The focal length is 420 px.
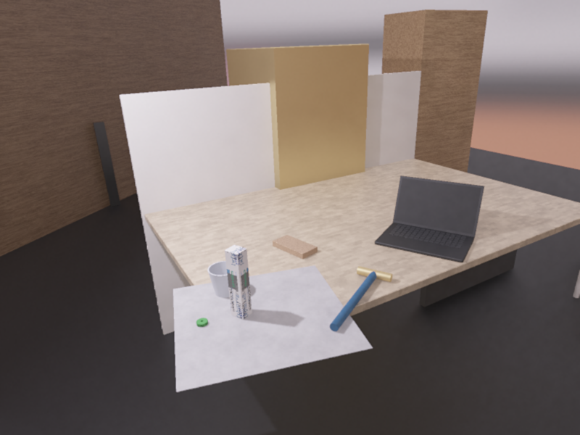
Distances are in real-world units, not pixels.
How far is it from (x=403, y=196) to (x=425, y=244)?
0.851 feet

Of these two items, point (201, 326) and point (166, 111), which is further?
point (166, 111)

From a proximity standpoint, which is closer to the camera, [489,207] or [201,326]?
[201,326]

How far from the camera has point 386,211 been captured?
6.138 feet

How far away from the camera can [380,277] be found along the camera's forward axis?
1.311m

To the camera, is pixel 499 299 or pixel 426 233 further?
pixel 499 299

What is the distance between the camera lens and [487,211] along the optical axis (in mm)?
1829

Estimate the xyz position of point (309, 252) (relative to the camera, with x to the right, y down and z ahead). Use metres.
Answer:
(0.069, 0.126, 1.490)

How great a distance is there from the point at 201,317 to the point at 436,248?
0.858 meters

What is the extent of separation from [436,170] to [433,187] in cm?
85.9

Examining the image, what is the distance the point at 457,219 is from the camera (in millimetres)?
1595

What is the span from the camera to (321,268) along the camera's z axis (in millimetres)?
1410

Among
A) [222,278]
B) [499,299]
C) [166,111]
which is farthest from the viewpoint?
[499,299]

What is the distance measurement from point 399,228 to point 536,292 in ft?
4.354

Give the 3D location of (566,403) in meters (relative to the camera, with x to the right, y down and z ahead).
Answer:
(1.121, 0.754, 1.691)

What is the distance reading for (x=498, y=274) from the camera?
2.624 meters

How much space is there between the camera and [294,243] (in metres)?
1.549

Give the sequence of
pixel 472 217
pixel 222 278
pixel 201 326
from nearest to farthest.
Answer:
pixel 201 326 → pixel 222 278 → pixel 472 217

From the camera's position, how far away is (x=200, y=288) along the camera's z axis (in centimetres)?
131.3

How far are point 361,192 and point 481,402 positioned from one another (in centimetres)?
106.3

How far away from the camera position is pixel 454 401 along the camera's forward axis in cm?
172.2

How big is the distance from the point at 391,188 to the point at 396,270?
856 millimetres

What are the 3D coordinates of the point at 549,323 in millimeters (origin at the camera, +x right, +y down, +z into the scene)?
(1350, 552, 2167)
